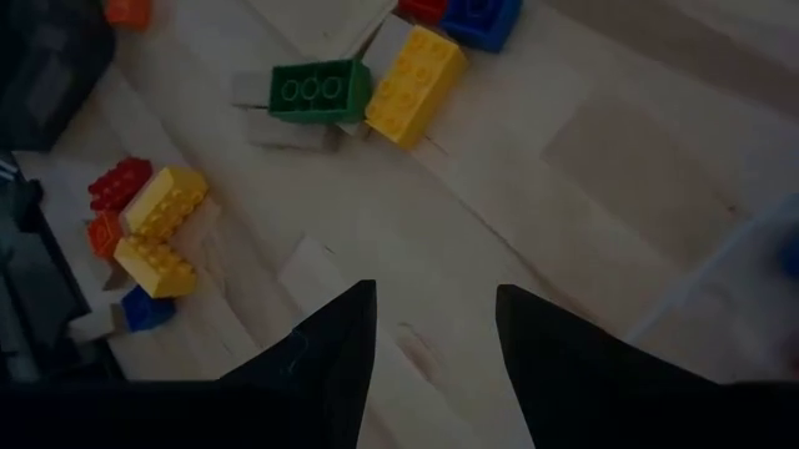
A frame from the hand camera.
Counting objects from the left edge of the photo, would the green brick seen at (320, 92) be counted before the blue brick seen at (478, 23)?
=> yes
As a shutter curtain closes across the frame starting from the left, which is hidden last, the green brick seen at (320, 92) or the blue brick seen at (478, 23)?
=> the blue brick
